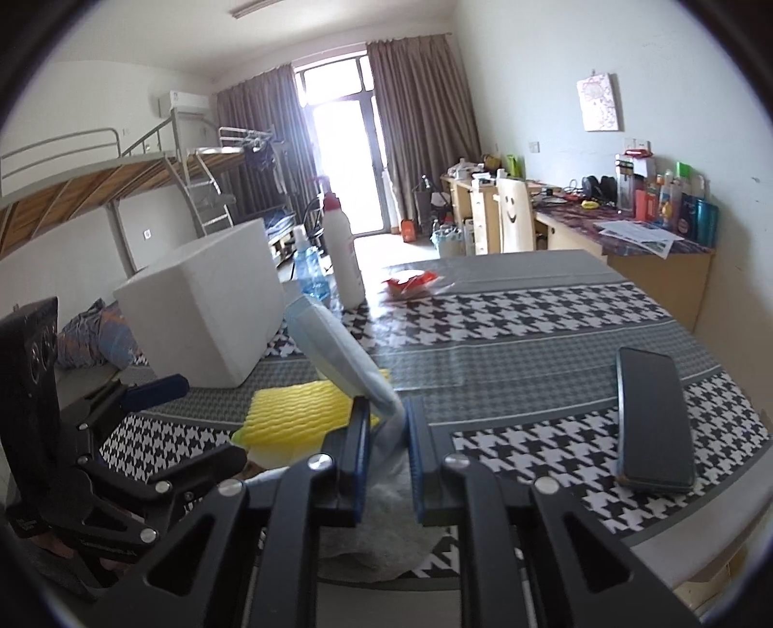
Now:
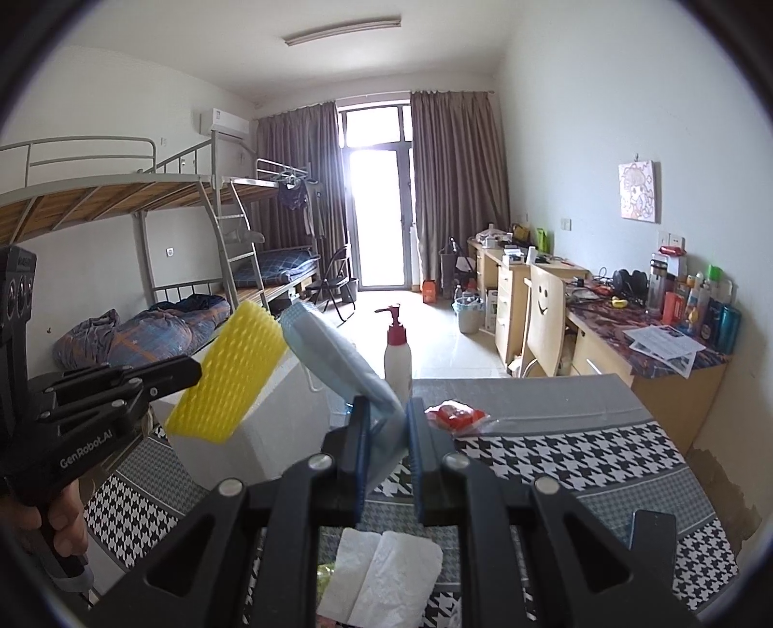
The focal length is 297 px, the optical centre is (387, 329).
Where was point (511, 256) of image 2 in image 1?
[480, 180]
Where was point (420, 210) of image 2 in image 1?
[389, 154]
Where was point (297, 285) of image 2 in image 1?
[277, 243]
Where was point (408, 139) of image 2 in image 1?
[370, 88]
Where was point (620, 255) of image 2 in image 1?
[589, 167]
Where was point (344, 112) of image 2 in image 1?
[302, 72]
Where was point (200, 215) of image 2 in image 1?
[172, 193]
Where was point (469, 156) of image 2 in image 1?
[433, 96]
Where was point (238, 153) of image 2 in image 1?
[202, 129]
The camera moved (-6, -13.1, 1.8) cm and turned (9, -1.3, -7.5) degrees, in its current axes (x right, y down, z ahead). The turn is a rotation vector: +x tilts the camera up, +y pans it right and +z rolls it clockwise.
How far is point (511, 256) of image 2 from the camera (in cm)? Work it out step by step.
In image 1: (480, 180)
Lens distortion: too large to triangulate
Depth by eye: about 175.1 cm
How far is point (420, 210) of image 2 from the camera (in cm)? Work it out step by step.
In image 1: (389, 154)
Lens distortion: too large to triangulate
Depth by eye: about 350.5 cm
